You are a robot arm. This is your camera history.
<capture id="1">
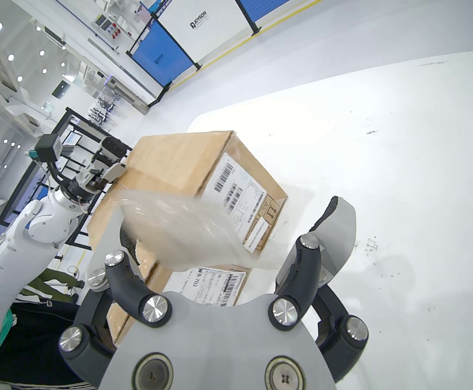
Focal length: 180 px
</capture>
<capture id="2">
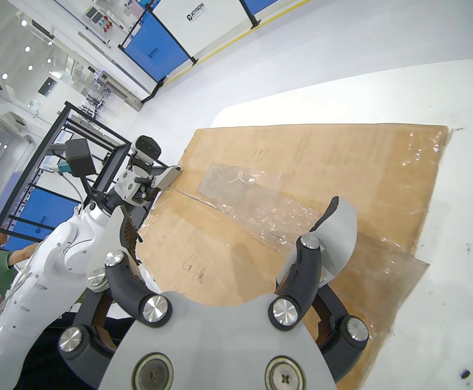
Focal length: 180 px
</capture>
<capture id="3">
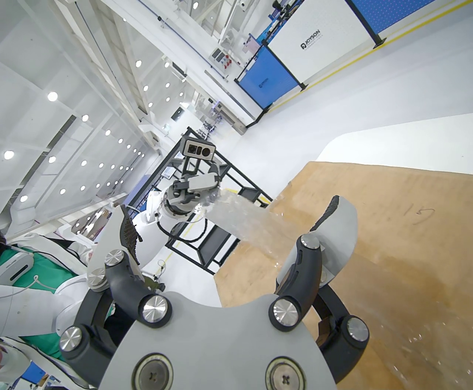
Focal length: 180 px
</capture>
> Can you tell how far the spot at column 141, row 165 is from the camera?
563.0 centimeters
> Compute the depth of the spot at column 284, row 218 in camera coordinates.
23.5 centimeters
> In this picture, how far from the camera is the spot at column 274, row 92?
361.3 centimeters
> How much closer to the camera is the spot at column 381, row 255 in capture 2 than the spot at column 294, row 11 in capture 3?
210.4 centimeters
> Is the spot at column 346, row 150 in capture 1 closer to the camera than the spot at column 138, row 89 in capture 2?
yes
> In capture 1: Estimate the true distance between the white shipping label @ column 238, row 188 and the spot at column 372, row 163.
19.1 centimeters
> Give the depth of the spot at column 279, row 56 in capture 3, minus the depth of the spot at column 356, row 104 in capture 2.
258.3 centimeters
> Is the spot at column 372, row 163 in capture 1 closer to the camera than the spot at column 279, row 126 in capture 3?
yes
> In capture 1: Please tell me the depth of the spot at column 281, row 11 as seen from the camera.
211.6 centimeters
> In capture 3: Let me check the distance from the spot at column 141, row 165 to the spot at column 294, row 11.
520.6 centimeters
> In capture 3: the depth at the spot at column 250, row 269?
22.4 centimeters
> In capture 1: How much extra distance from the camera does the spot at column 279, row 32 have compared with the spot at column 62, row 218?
156.7 centimeters
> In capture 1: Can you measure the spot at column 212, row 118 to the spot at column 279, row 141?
31.1 centimeters
